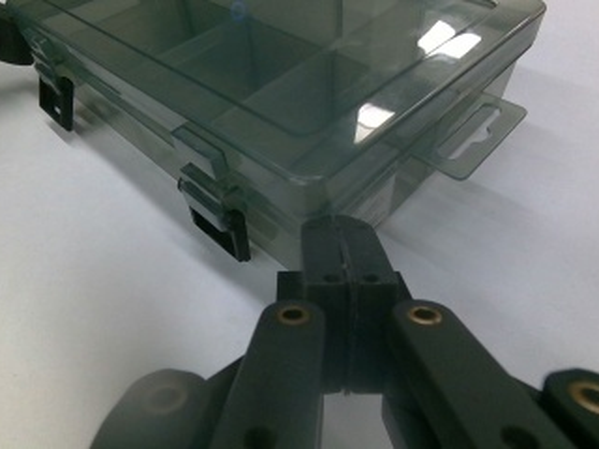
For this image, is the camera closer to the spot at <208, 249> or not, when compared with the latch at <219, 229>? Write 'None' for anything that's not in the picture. No
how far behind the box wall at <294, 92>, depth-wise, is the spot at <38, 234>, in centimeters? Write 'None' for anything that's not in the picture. Roughly 2.8cm
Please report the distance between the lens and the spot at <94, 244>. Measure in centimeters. Roughly 15.3cm
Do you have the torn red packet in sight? No
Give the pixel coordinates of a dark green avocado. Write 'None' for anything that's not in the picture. None
